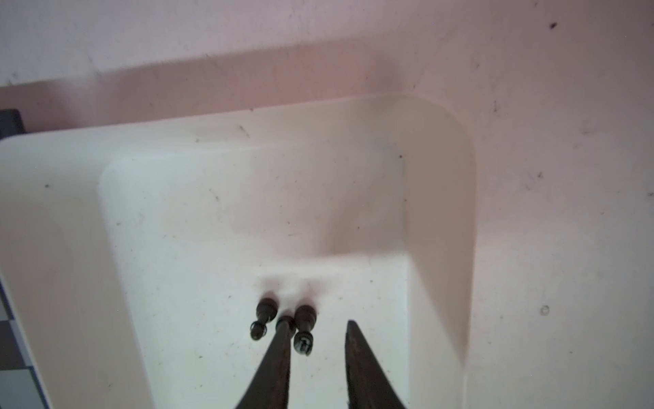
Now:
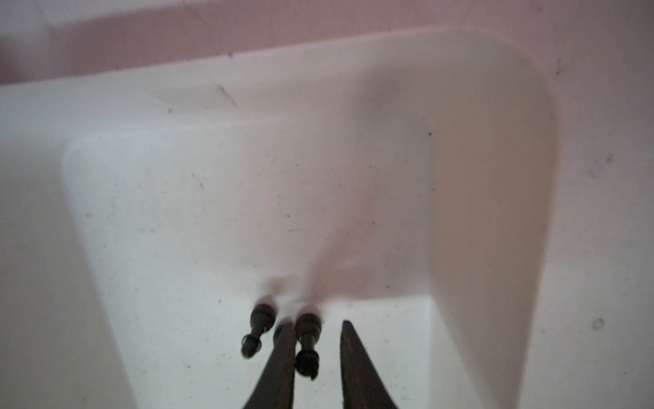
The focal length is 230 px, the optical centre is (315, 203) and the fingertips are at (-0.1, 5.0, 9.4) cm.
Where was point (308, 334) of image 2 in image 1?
[304, 321]
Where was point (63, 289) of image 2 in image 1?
[96, 287]
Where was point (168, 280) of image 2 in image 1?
[185, 279]
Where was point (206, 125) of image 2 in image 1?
[222, 149]
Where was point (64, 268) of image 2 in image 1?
[97, 269]
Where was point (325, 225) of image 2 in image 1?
[318, 230]
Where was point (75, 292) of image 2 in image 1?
[105, 290]
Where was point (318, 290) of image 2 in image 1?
[313, 285]
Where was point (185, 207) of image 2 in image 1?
[203, 216]
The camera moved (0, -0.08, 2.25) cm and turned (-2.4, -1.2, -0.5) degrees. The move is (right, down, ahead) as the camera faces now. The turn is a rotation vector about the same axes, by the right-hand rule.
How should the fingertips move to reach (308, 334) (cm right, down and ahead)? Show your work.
Match in image 1: (304, 321)
Lens distortion: small
With the camera's turn undone = (304, 321) rotated by (2.4, 1.2, 0.5) degrees = (308, 309)
Parallax in y = 309 − 334 = -25 px
Pixels from centre = 309 − 203 = 106 px
Depth = (focal length × move down − pixels from centre × move ahead) / parallax = (230 × (-0.08) − 106 × 2.25) / (-25) = (-18.4 − 238.5) / (-25) = -256.9 / (-25) = 10.3 cm
Right of the camera ≈ -0.3 cm
Down from the camera ≈ 5.6 cm
Offset = (right, down, depth) − fingertips = (-0.3, 5.6, 10.3) − (-0.1, 5.0, 9.4) = (-0.2, 0.6, 0.9) cm
Would the fingertips close on that exact spot? yes
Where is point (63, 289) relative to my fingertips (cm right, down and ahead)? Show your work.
Match in image 1: (96, 287)
Lens distortion: small
With the camera's turn undone = (96, 287) rotated by (2.4, 1.2, 0.5) degrees = (107, 273)
Parallax in x = 107 − 63 = 44 px
Pixels from centre = 107 − 315 = -208 px
Depth = (focal length × move right − pixels from centre × move ahead) / parallax = (230 × 0 − (-208) × 2.25) / 44 = (0 − (-468)) / 44 = 468 / 44 = 10.6 cm
Right of the camera ≈ -11.7 cm
Down from the camera ≈ 3.8 cm
Offset = (right, down, depth) − fingertips = (-11.7, 3.8, 10.6) − (-0.1, 5.0, 9.4) = (-11.6, -1.2, 1.2) cm
Would the fingertips close on that exact spot? no
